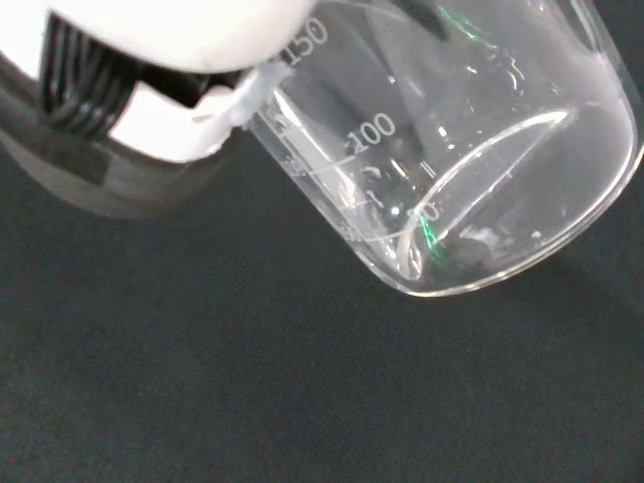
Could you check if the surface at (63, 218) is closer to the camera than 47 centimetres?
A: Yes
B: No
A
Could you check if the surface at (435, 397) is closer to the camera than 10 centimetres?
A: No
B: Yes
A
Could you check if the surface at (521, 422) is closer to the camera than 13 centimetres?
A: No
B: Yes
A
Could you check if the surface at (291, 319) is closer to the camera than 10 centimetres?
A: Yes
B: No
B
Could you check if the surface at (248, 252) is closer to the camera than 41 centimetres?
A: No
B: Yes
B
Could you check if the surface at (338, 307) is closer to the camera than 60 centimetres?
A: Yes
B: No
A
